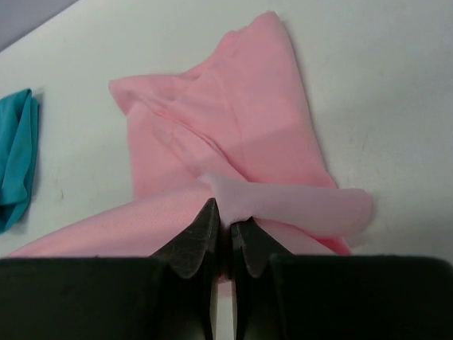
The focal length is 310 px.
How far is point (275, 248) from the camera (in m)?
0.085
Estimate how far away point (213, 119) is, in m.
0.315
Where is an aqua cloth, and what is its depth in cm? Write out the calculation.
Location: (5, 123)
Edges: (5, 97), (5, 230)
Apparent size = 230 - 97 = 133 px
True size ≈ 18.9 cm
Distance = focal length × true size / apparent size = 310 × 18.9 / 133 = 44.1 cm
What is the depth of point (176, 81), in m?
0.339
